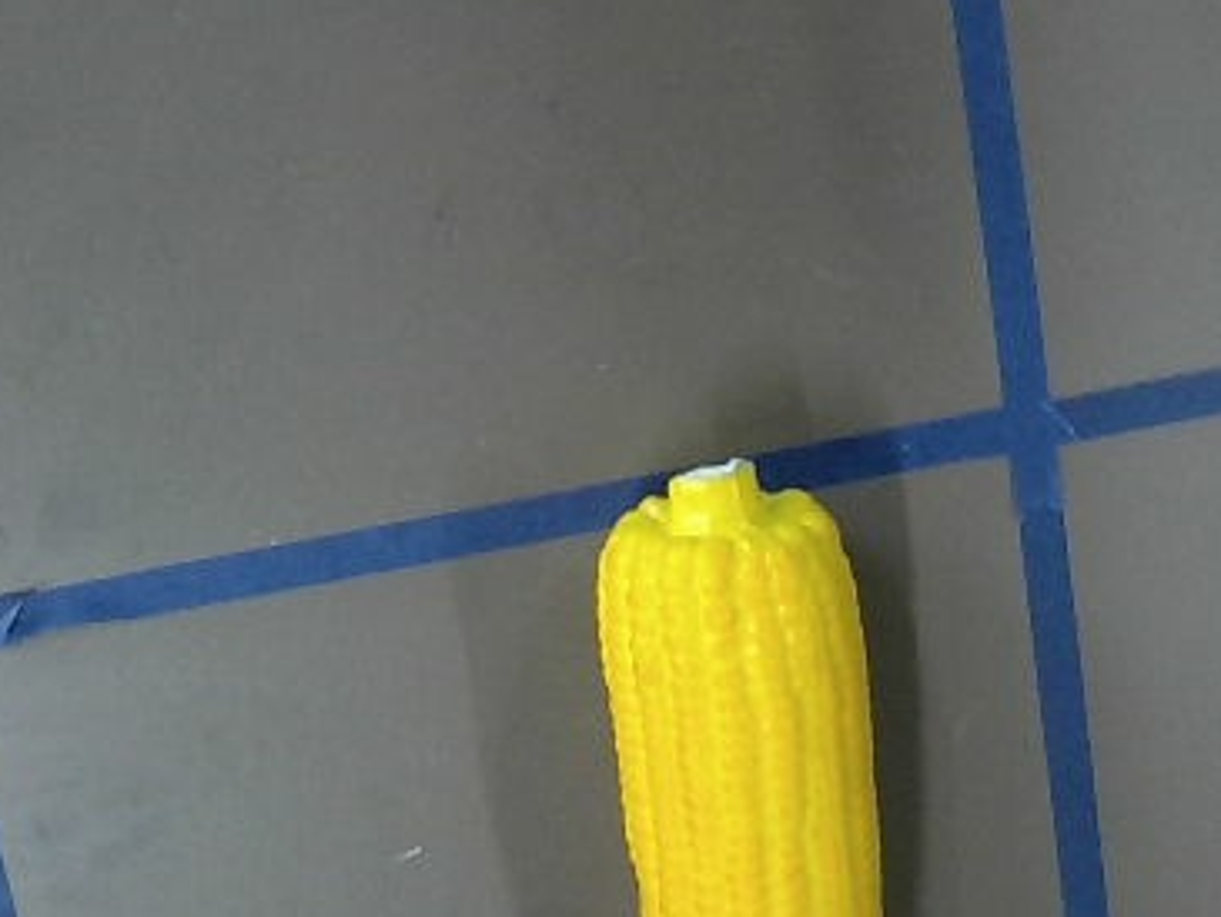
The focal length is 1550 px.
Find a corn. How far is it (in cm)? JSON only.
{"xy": [730, 614], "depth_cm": 28.7}
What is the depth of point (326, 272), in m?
0.31
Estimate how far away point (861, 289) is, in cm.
31.9
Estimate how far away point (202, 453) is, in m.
0.32
